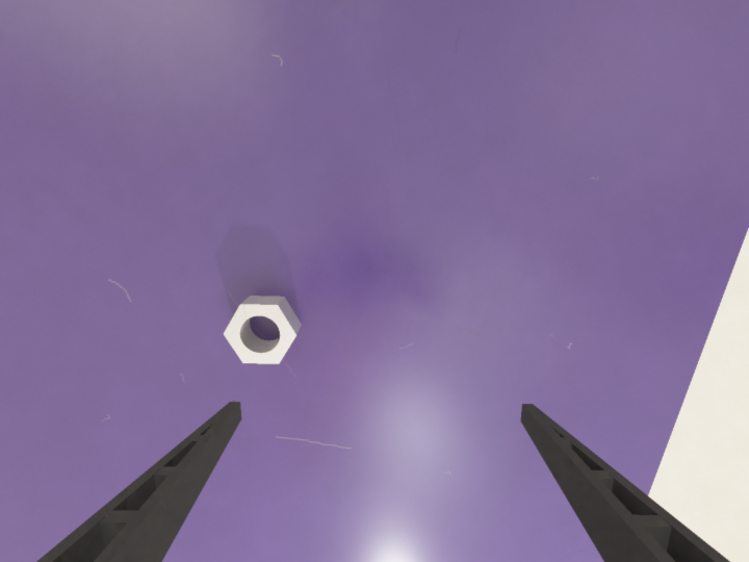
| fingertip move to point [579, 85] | 0.101 m to the right, 0.134 m up, 0.076 m forward. |
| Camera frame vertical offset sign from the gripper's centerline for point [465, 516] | Down. |
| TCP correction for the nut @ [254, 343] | 0.068 m to the left, 0.002 m up. |
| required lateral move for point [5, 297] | Left. |
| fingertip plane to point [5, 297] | 0.063 m. |
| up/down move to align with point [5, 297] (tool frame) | 0.028 m up. |
